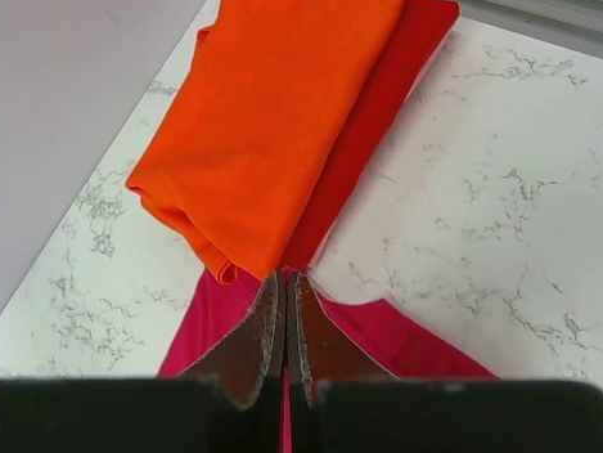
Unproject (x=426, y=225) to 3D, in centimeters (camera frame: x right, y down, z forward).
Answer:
(8.4, -0.1, 34.1)

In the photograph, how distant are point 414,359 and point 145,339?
271mm

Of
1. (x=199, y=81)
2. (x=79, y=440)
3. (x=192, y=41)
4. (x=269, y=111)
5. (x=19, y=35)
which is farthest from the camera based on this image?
(x=192, y=41)

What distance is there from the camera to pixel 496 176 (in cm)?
32.3

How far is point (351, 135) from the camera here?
1.112 ft

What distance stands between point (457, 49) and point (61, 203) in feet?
1.656

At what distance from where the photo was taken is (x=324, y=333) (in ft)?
0.325

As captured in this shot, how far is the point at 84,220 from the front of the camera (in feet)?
1.991

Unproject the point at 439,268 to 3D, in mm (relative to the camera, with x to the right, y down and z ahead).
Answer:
(89, 27, 327)

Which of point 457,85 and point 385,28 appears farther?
point 457,85

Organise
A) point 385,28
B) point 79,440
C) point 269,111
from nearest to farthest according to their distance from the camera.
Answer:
point 79,440 < point 385,28 < point 269,111

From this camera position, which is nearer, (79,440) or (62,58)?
(79,440)

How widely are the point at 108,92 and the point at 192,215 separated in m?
0.303

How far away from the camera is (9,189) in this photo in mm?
582

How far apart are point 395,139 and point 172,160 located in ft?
0.585

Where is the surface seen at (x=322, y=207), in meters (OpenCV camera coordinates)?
(0.014, -0.013, 0.347)

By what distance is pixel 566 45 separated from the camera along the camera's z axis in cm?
32.7

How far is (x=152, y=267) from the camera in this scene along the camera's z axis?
501 mm

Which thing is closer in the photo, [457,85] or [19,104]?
[457,85]

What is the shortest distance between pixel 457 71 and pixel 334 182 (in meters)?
0.124

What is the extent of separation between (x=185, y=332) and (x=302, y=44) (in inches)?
10.08

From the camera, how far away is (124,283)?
1.705 feet

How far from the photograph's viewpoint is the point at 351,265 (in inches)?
14.40
